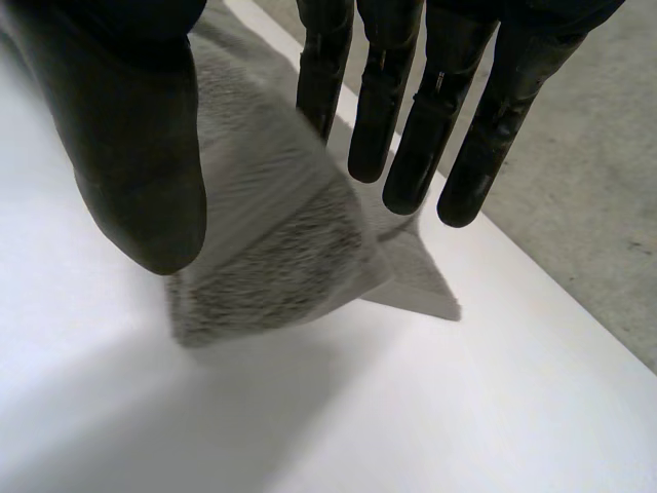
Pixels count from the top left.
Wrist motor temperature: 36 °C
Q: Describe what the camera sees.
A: A black robotic hand with its fingers pointing down is over a crumpled grey cloth that looks like a towel. The cloth lies on a smooth white surface, with a grey, concrete-like floor beyond its edge.
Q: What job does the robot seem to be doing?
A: Handling a cloth, perhaps folding it
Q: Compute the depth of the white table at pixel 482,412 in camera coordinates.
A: 0.276 metres
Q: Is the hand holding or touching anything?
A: Possibly the cloth, but contact isn't clear
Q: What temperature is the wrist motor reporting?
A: The wrist motor is reporting 36 °C.
